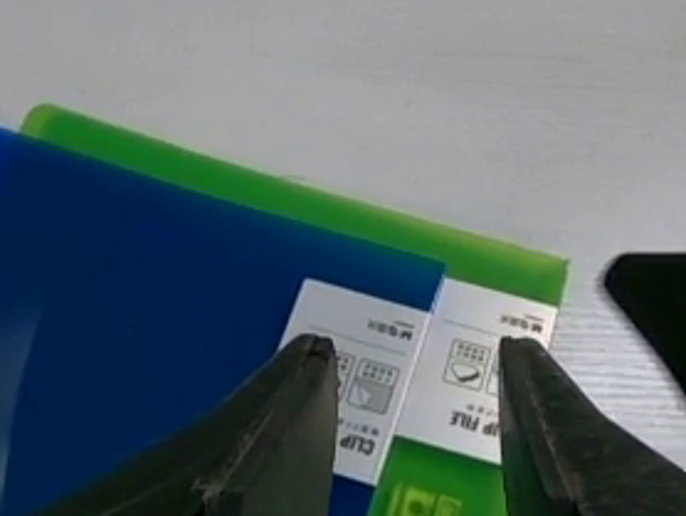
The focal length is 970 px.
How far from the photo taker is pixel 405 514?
37.5 cm

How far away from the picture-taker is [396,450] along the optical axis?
0.385 m

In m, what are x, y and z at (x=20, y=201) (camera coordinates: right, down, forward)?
(-0.132, -0.024, 0.417)

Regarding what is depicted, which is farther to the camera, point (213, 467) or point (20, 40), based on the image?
point (20, 40)

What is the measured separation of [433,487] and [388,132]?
16.1cm

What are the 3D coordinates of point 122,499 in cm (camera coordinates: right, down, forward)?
(-1.9, 2.1, 8.6)

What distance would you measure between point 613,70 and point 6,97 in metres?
0.281

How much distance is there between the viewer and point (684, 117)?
0.455 m

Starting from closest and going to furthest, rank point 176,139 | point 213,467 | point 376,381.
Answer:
1. point 213,467
2. point 376,381
3. point 176,139

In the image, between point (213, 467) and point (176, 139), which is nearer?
point (213, 467)

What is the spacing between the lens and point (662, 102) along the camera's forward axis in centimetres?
45.7

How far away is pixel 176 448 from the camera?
0.100 metres

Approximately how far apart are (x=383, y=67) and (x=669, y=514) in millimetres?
396

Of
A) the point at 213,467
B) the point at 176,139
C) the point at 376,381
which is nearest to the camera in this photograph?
the point at 213,467

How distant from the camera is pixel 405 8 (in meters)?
0.469

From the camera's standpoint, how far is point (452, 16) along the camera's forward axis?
46.9 cm

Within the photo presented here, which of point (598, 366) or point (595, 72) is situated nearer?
point (598, 366)

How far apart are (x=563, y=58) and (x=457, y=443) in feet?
0.653

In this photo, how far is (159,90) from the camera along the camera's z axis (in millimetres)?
445

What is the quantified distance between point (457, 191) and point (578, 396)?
329 millimetres

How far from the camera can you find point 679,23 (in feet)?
1.561

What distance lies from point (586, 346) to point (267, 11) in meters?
0.216

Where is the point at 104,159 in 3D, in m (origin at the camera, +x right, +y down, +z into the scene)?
(-0.101, -0.043, 0.428)
